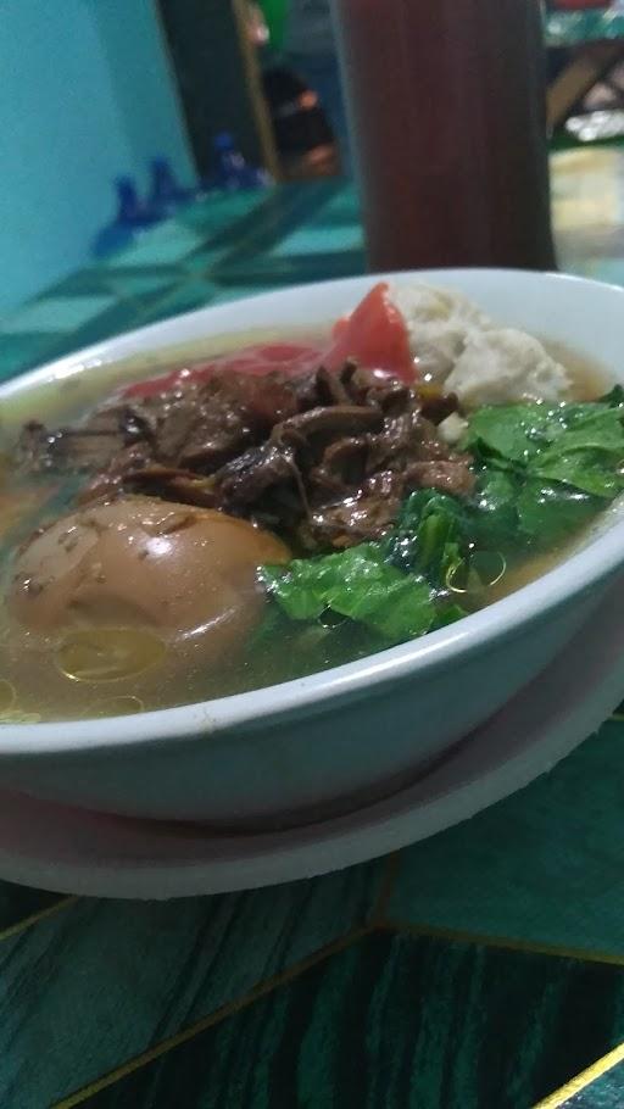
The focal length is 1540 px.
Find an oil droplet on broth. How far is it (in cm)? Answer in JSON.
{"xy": [109, 653], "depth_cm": 26.9}
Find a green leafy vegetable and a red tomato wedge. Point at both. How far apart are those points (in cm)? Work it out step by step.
Green leafy vegetable: at (355, 591), depth ≈ 26.4 cm
Red tomato wedge: at (346, 343), depth ≈ 33.9 cm
Offset across the image ≈ 5.3 cm
Depth offset = 33.9 - 26.4 = 7.5 cm
Straight-line distance = √(offset across the image² + depth offset²) = √(5.3² + 7.5²) = 9.2 cm
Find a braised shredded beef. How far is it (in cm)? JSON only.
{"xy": [268, 451], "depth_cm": 29.8}
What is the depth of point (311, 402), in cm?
31.0
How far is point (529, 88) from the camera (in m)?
0.401
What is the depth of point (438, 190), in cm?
40.7
